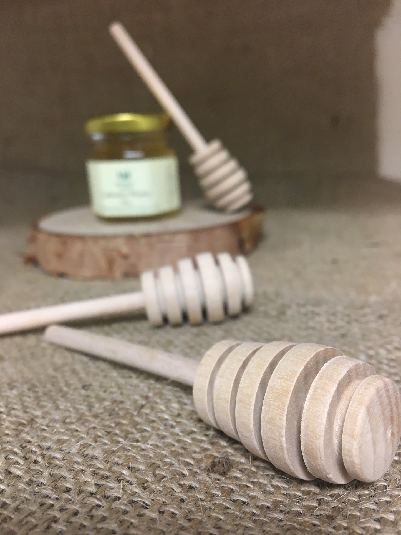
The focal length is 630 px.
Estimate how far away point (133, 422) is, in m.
0.268
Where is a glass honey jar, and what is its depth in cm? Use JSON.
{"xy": [132, 167], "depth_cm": 39.0}
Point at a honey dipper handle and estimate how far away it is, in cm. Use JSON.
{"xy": [125, 353], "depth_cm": 28.8}
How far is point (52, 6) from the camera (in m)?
0.553
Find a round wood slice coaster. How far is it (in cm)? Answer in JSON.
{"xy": [137, 240], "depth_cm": 38.5}
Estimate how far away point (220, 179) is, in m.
0.425
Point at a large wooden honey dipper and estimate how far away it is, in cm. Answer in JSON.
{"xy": [206, 154], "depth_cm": 42.4}
